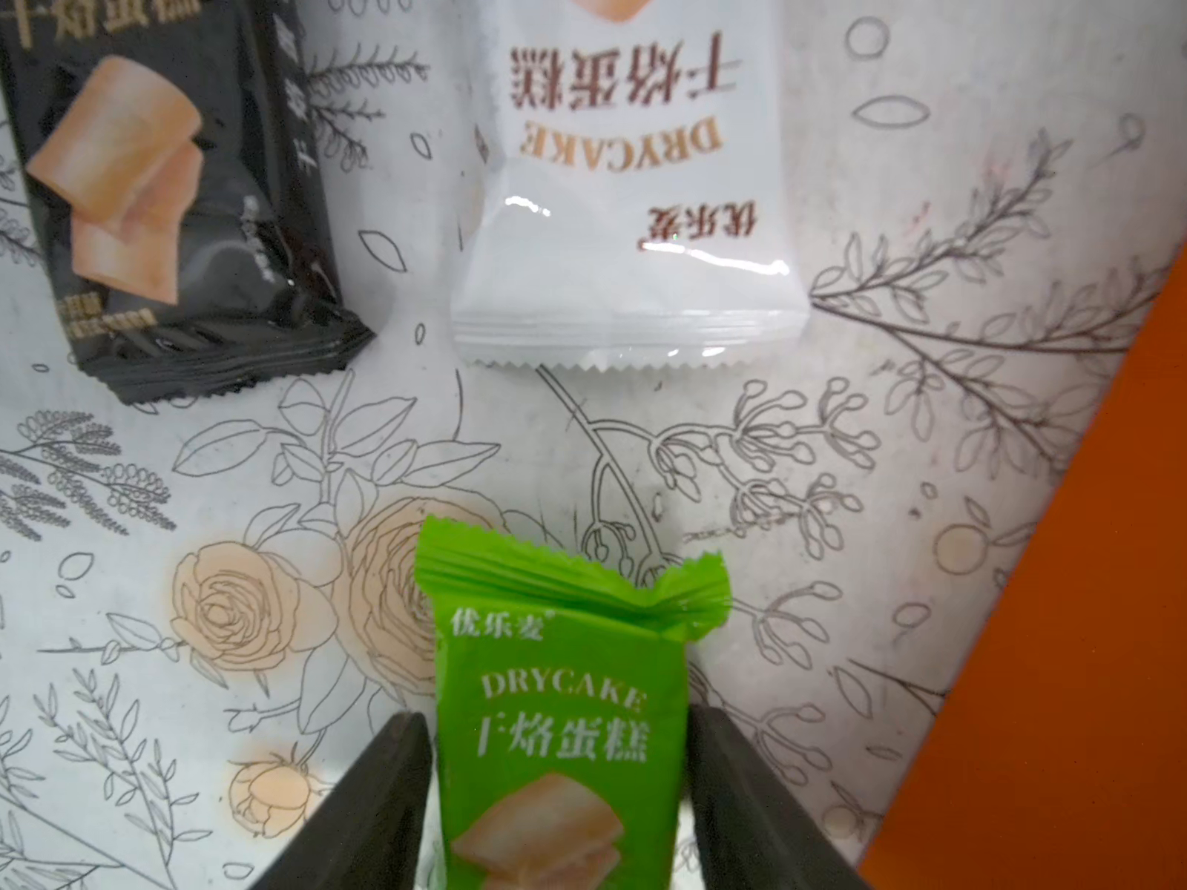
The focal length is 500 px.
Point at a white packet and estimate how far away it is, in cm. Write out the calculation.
Location: (622, 192)
Edge pixels: (485, 185), (785, 185)
Apparent size = 785 - 485 = 300 px
Physical size: about 4.2 cm
Distance = focal length * physical size / apparent size = 500 * 4.2 / 300 = 7.0 cm
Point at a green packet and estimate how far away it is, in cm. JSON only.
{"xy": [564, 663], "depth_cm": 8.2}
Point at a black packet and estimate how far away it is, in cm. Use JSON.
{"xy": [175, 192], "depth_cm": 7.5}
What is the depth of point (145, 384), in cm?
9.0
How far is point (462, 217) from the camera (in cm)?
8.8
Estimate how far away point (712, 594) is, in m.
0.081
